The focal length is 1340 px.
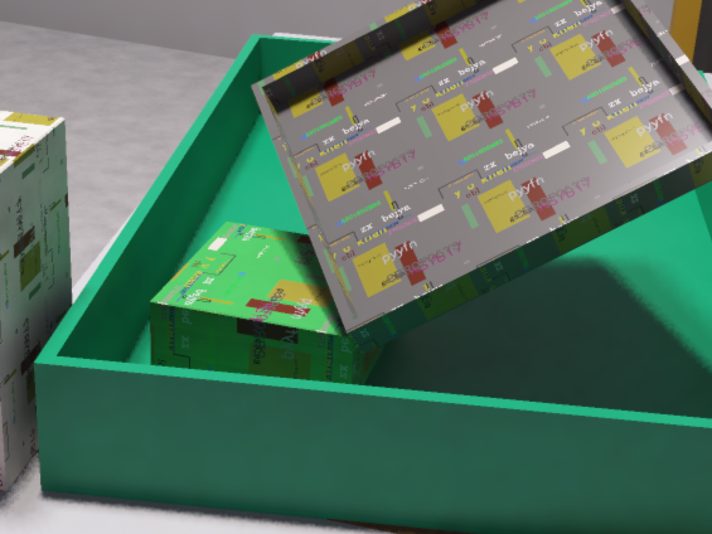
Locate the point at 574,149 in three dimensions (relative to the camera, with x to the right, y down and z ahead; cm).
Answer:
(12.6, -6.8, 77.0)

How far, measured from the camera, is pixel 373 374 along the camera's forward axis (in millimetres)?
807

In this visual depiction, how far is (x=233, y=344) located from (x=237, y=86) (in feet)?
1.254

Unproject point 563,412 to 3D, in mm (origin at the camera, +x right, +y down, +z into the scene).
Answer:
(99, 70, 641)

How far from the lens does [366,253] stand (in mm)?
782

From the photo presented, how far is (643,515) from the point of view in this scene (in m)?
0.659

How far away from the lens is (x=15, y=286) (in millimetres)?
665

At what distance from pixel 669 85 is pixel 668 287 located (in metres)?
0.206

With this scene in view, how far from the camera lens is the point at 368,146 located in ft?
2.724

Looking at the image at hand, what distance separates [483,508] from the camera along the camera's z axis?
0.667 m

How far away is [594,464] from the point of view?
0.650 meters

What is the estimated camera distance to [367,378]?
801 millimetres

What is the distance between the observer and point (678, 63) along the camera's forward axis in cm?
75.1

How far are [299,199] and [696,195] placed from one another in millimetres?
432

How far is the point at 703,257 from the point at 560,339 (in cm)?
18.6

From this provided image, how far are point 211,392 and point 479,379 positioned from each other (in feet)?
0.690

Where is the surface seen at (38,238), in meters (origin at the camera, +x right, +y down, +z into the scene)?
(-0.162, -0.015, 0.686)
